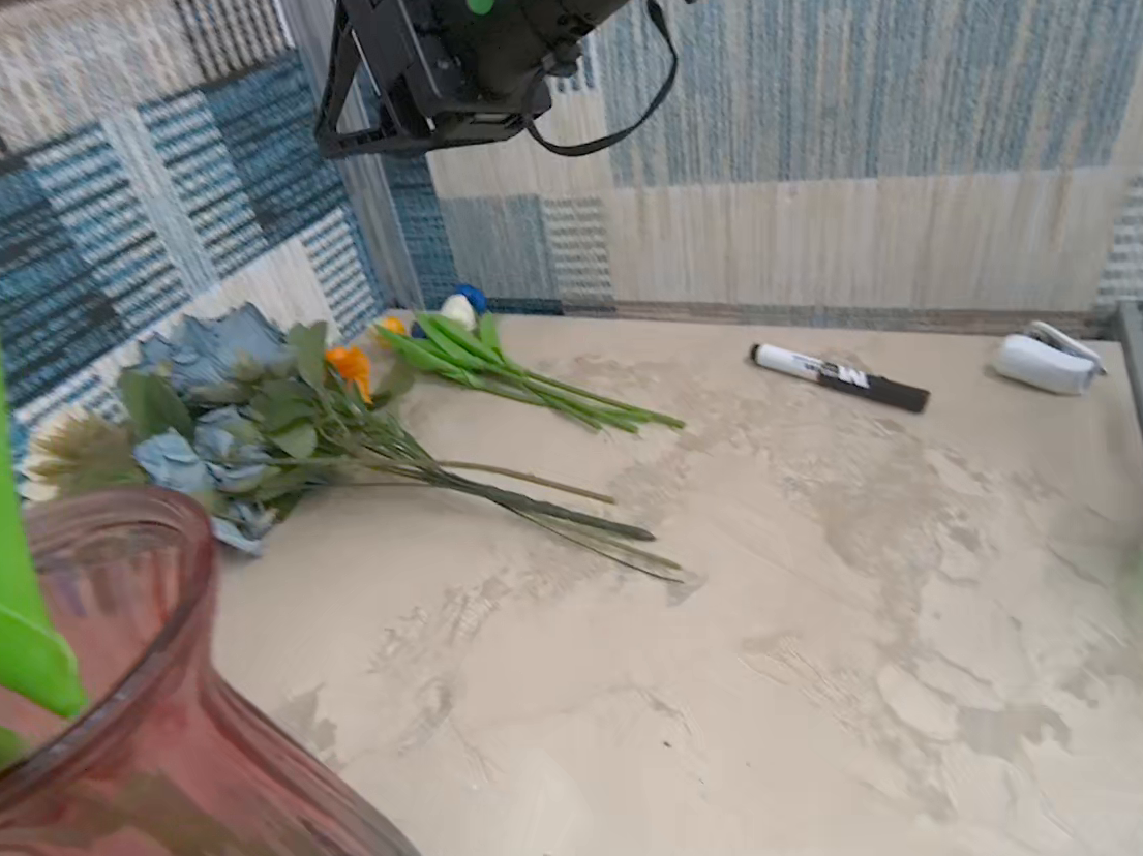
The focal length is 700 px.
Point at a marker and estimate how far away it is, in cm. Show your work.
Position in the image: (847, 379)
Edges: (751, 352), (926, 403)
Size in pixels = √((926 − 751)² + (403 − 352)²) = 182 px
True size ≈ 14.1 cm
Depth = focal length × true size / size in pixels = 700 × 14.1 / 182 = 54.2 cm
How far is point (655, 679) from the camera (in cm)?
37.9
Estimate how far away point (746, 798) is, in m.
0.32
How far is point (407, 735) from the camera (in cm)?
37.9
